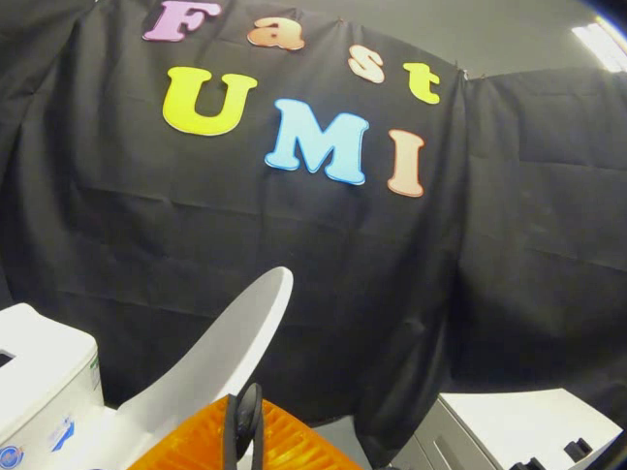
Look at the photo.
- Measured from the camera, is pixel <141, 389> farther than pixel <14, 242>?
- yes
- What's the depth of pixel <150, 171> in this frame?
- 88.7 cm
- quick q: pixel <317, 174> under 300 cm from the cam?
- yes
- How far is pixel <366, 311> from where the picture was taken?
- 111.7 cm
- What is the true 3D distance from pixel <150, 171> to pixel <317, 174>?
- 54.2 cm
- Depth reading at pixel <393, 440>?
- 109.0 cm
